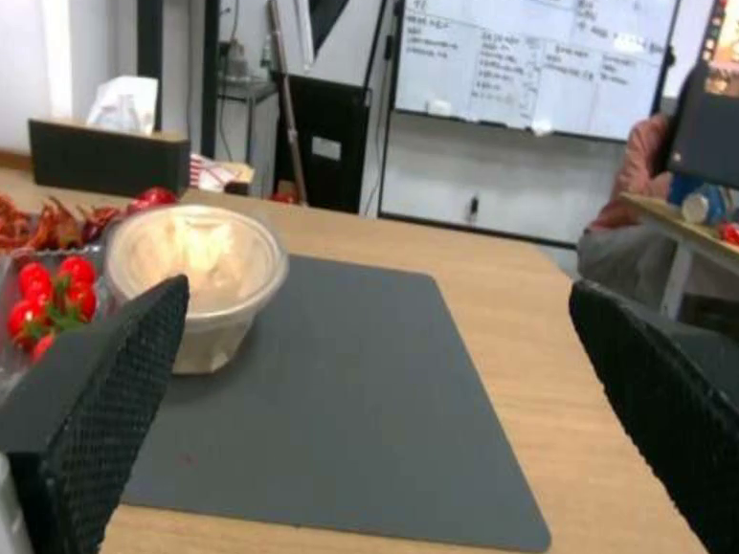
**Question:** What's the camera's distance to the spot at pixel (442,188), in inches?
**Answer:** Roughly 120.4 inches

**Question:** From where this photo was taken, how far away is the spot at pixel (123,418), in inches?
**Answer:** Roughly 3.3 inches

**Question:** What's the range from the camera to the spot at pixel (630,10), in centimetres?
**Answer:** Roughly 258.1 centimetres

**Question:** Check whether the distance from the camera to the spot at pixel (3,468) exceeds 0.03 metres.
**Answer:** Yep

